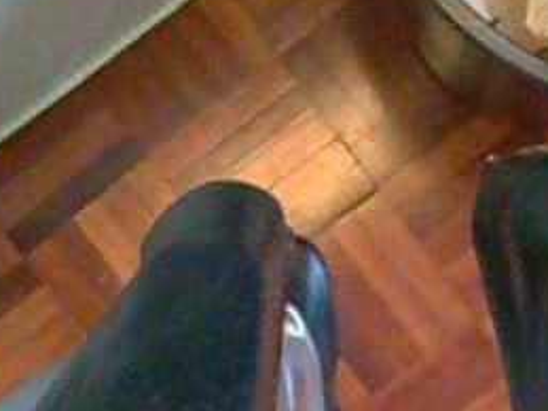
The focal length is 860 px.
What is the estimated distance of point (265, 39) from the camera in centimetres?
68.3

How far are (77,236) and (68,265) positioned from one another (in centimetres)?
2.4

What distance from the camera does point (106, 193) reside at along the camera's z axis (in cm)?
68.0

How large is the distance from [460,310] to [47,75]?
347 millimetres

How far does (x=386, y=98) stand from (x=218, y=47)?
0.134 meters

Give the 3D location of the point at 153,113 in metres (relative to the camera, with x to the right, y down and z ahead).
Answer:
(-0.090, -0.069, 0.681)

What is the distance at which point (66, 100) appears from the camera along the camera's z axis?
27.12 inches

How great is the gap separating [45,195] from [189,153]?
0.114 metres

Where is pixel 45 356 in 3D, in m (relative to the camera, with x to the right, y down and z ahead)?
(-0.177, 0.119, 0.683)

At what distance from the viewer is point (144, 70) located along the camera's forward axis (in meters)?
0.685

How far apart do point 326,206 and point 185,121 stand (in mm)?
126

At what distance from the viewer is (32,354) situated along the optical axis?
68.4 centimetres

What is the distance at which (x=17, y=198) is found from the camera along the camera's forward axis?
68.5cm

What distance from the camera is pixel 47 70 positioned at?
0.626 metres

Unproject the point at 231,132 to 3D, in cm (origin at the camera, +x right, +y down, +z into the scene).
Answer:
(-3.1, -5.5, 68.0)

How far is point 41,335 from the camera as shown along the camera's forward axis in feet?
2.243

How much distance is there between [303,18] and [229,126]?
0.101m

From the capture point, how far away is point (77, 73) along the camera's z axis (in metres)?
0.656
